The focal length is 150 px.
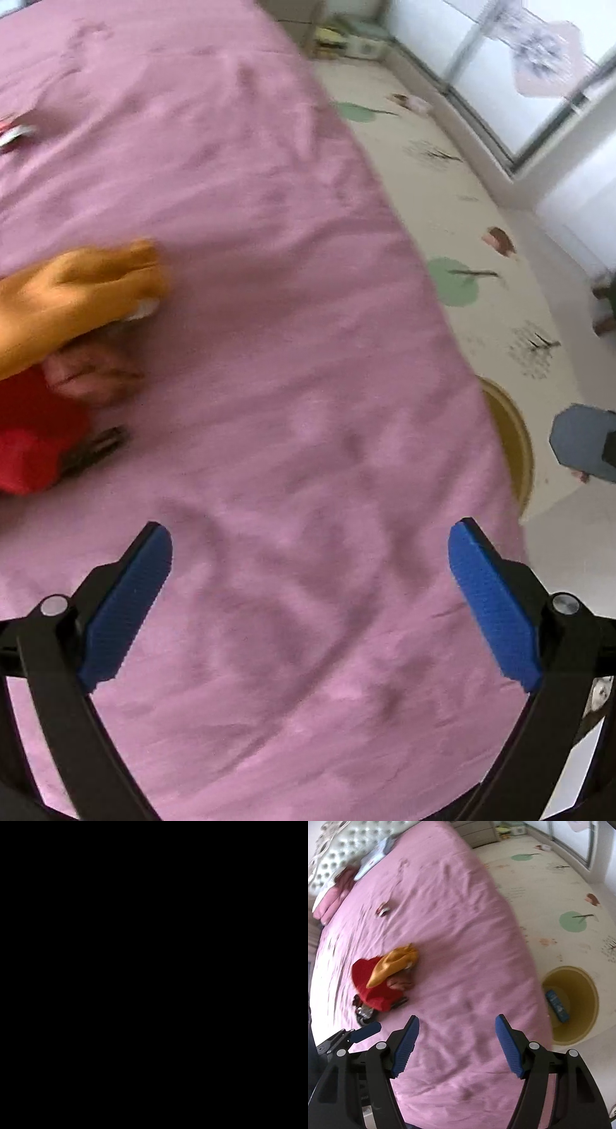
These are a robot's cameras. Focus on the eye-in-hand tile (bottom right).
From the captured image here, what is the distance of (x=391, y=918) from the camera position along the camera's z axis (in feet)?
1.440

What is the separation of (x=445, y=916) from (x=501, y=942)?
0.161 m

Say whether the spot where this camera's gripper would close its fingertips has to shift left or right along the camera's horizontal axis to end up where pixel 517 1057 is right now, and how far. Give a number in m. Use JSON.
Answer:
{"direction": "right", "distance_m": 0.036}

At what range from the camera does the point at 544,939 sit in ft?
2.393

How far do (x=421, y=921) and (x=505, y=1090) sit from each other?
1.484 ft

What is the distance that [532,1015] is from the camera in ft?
0.760

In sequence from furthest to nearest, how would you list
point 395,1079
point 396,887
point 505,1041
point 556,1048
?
point 556,1048
point 396,887
point 395,1079
point 505,1041

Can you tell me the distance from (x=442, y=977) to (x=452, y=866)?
0.385 metres

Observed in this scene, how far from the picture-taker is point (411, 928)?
1.270 feet

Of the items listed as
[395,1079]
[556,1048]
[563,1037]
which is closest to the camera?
[395,1079]

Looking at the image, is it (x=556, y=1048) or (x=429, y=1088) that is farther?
(x=556, y=1048)

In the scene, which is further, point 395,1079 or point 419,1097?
point 395,1079

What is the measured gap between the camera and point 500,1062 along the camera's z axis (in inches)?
8.71

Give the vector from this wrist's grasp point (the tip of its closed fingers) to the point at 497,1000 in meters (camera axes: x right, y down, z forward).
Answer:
(0.070, 0.006, 0.131)

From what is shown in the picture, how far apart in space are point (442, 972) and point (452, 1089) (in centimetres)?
25.6

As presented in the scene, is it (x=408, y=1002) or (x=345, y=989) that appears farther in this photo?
(x=345, y=989)

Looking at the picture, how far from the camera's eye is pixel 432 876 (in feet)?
1.361

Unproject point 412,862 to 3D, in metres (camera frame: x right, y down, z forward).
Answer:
(-0.235, -0.556, 0.525)

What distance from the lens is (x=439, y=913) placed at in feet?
1.180

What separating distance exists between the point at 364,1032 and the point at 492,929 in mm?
312

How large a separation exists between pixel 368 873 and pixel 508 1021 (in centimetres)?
147.7

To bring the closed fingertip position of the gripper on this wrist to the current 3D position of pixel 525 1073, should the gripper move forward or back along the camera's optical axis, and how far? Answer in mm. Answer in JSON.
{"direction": "back", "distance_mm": 68}

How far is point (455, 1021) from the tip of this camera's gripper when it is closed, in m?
0.156

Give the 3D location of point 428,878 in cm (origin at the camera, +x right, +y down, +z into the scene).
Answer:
(-11.5, -34.3, 42.1)

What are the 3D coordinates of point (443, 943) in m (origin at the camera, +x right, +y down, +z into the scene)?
(-0.042, -0.072, 0.331)

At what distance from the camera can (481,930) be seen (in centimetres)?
30.7

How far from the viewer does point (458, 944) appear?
317 millimetres
